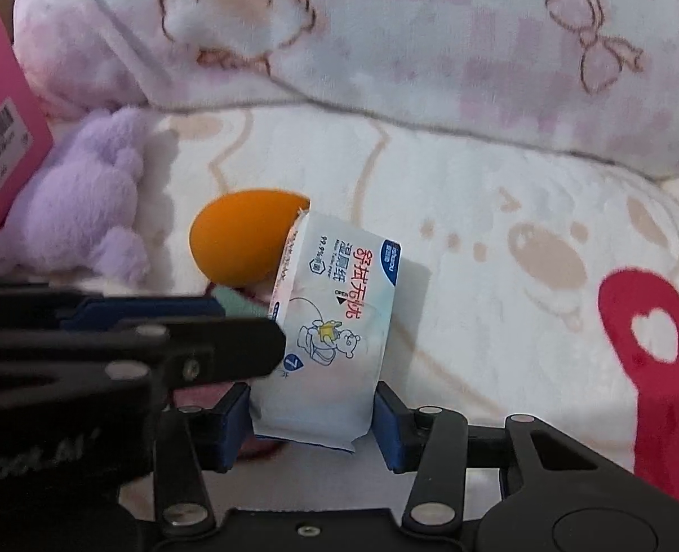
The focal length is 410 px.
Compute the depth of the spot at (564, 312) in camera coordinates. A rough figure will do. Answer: 180 mm, roughly.
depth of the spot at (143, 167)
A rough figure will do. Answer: Roughly 207 mm.
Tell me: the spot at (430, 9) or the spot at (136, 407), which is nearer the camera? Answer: That would be the spot at (136, 407).
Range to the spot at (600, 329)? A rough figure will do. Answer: The depth is 176 mm.
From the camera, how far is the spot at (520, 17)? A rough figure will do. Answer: It's 183 mm away.
